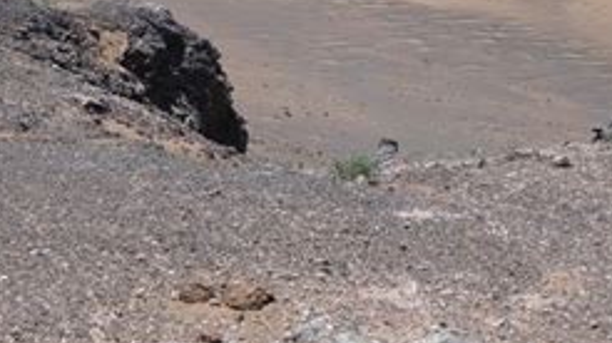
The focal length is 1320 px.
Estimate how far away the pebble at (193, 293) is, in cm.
593.0
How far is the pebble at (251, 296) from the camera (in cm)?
591.0
